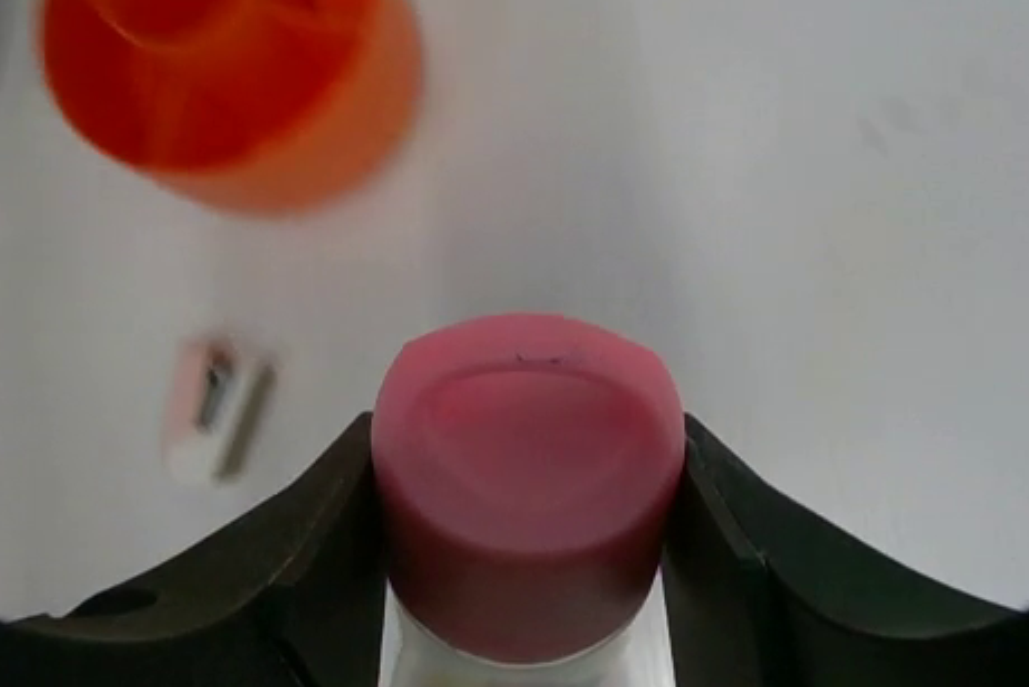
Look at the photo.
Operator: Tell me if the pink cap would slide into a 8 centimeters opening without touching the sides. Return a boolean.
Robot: True
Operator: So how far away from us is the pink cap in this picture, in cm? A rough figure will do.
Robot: Approx. 11 centimeters
